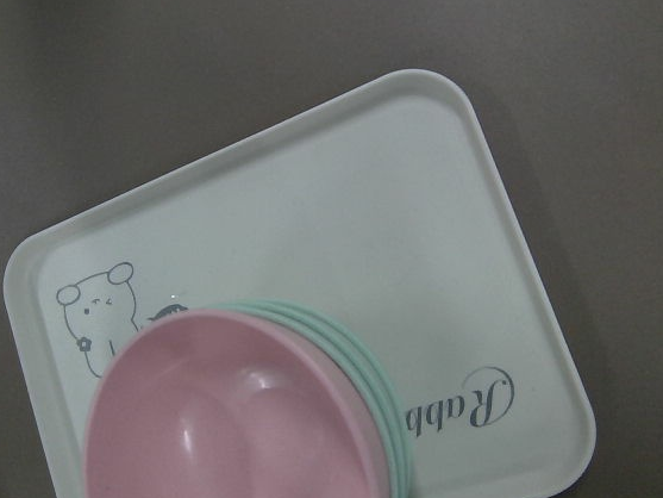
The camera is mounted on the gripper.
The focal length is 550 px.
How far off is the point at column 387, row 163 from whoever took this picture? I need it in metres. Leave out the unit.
0.296
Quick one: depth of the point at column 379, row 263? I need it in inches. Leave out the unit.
11.7
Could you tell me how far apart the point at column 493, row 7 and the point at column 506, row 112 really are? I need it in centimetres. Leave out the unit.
5.6
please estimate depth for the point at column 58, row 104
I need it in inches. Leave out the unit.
13.9
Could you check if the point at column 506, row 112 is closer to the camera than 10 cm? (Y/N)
N
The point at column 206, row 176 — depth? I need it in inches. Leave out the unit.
12.7
